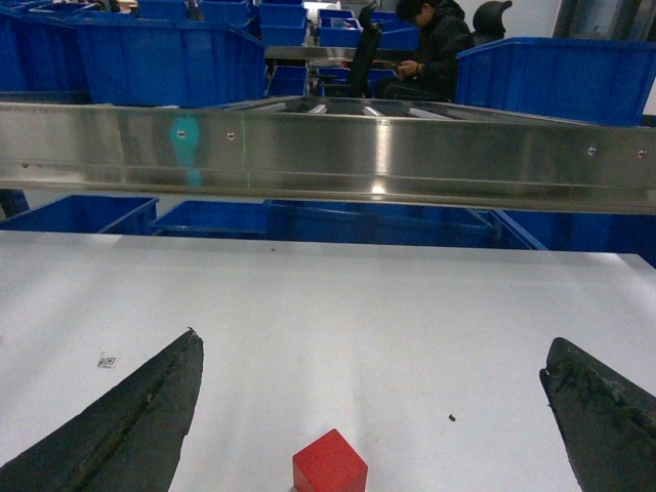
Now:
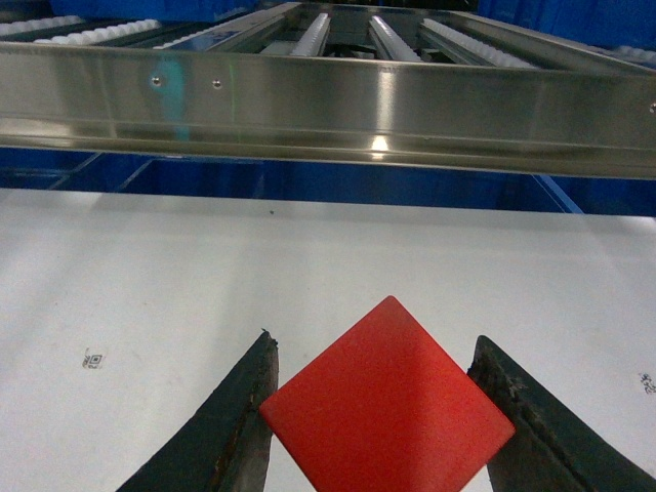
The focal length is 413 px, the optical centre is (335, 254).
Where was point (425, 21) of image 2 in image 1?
[411, 109]
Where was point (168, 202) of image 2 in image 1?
[181, 242]
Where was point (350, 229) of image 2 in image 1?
[342, 262]
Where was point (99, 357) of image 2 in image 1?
[113, 359]
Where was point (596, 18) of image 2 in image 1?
[552, 102]
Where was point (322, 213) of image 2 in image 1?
[318, 250]
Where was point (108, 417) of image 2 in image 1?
hidden
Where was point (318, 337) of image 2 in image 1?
[312, 344]
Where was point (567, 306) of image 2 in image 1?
[540, 322]
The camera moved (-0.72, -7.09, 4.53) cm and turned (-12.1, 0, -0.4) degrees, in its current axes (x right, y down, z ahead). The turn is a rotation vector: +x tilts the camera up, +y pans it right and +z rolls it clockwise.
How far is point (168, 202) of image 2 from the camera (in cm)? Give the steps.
Match in image 1: (181, 242)
Lens distortion: small
With the camera's turn undone = (181, 242) rotated by (12.1, 0, 0.4) degrees = (177, 152)
Disparity in y = 152 - 202 = -50 px
Pixels from centre = 152 - 254 = -102 px
Depth = (focal length * move down - pixels from centre * move ahead) / disparity = (413 * (-7.09) - (-102) * 4.53) / (-50) = (-2928.17 - (-462.06)) / (-50) = -2466.11 / (-50) = 49.3 cm
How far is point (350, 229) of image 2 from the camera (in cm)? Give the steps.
Match in image 1: (342, 262)
Lens distortion: small
With the camera's turn undone = (342, 262) rotated by (12.1, 0, 0.4) degrees = (342, 174)
Disparity in y = 174 - 229 = -55 px
Pixels from centre = 174 - 254 = -80 px
Depth = (focal length * move down - pixels from centre * move ahead) / disparity = (413 * (-7.09) - (-80) * 4.53) / (-55) = (-2928.17 - (-362.4)) / (-55) = -2565.77 / (-55) = 46.7 cm
